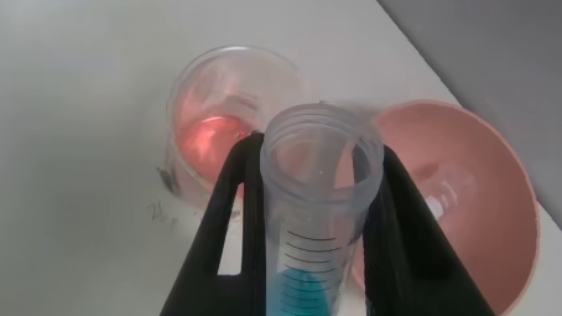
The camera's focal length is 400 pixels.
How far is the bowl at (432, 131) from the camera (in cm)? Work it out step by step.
Real size ≈ 13.7 cm
Opposite edges: (420, 102), (531, 275)
Size in the image = √((531 − 420)² + (275 − 102)²) = 206 px
Depth = focal length × real size ÷ size in the image = 400 × 13.7 ÷ 206 = 26.6 cm
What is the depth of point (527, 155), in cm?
35.1
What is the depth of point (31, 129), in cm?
27.0
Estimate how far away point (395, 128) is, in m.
0.28
